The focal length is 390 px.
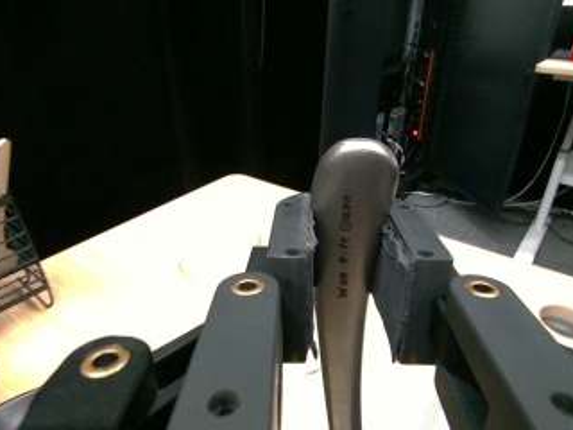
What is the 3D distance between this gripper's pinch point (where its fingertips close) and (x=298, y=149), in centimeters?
147.9

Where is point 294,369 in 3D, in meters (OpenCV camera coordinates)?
(0.007, 0.132, 0.330)

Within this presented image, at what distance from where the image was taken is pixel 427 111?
6.200 feet

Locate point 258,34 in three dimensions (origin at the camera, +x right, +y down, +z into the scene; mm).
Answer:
(-97, -644, 1394)

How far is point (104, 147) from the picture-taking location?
1204 millimetres

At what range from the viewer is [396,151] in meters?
1.847

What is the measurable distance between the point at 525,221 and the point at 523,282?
1544 mm

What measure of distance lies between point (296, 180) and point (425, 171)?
790mm

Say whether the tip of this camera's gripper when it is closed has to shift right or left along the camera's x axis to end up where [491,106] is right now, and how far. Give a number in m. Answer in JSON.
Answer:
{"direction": "right", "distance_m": 0.807}

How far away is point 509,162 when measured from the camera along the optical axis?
144.5cm

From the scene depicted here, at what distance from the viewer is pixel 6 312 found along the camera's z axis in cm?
42.5

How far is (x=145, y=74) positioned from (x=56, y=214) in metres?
0.500

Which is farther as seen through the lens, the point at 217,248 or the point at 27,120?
the point at 27,120

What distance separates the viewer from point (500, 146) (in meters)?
1.478

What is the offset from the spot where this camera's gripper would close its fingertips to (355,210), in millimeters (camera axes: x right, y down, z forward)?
(0, -8, -25)

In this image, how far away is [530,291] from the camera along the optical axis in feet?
1.355

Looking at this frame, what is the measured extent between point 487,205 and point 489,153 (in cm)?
22.2

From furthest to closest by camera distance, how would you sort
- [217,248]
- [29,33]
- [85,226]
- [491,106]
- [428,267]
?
[491,106] > [85,226] > [29,33] > [217,248] > [428,267]

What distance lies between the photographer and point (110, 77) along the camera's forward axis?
1.158m

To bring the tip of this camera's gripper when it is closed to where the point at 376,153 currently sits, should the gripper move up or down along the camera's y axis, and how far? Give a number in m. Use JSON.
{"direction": "up", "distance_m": 0.020}

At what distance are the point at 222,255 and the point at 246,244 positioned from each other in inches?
1.41

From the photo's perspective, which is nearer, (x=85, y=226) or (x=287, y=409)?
(x=287, y=409)

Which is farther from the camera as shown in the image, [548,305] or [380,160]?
[548,305]

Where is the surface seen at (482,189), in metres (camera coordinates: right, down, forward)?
(0.849, -0.113, 1.627)

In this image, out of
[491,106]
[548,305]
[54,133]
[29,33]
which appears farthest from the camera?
[491,106]

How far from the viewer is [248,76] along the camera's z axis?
142.0 cm

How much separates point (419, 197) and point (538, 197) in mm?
542
